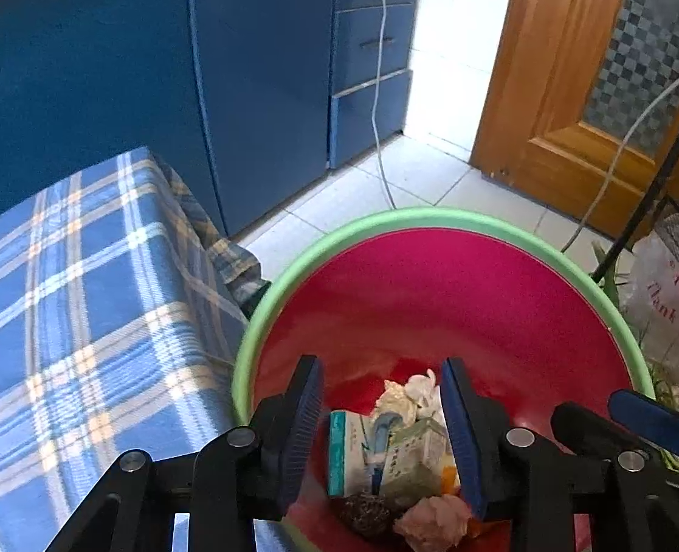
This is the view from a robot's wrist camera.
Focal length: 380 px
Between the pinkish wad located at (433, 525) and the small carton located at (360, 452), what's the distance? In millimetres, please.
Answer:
about 111 millimetres
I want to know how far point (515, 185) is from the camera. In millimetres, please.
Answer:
about 1077 millimetres
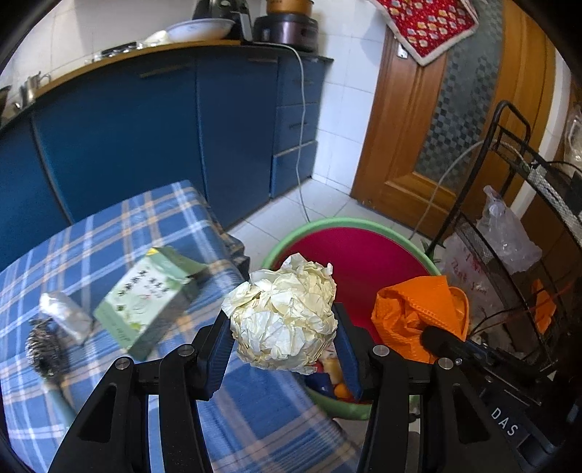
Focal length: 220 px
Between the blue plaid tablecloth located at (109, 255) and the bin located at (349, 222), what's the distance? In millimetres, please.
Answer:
about 308 millimetres
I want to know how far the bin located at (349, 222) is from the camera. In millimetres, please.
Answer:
about 292 millimetres
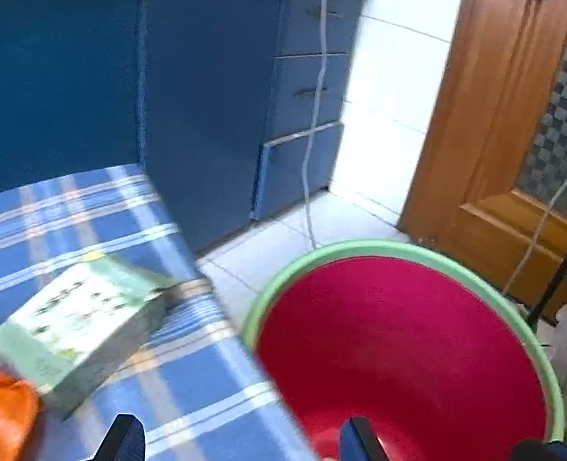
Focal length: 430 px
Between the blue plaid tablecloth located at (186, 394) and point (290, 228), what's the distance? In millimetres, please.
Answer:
about 1115 millimetres
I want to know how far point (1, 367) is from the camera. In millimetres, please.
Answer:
about 174 millimetres
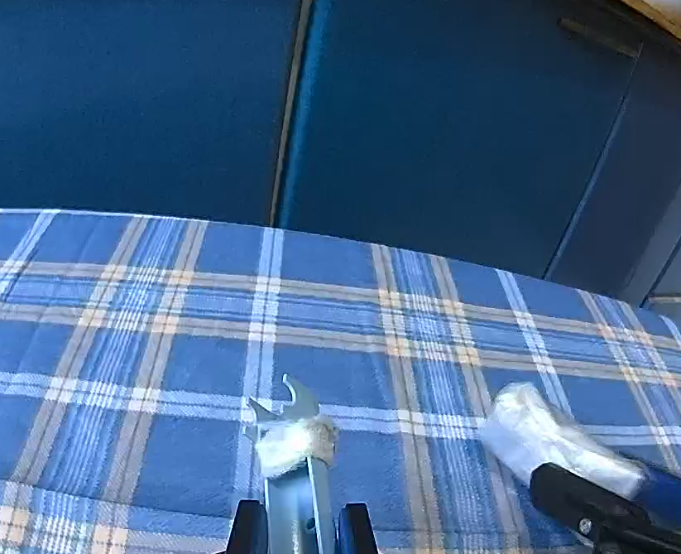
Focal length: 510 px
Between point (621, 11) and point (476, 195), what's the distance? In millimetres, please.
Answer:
about 325 millimetres
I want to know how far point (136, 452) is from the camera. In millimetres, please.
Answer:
about 172 millimetres
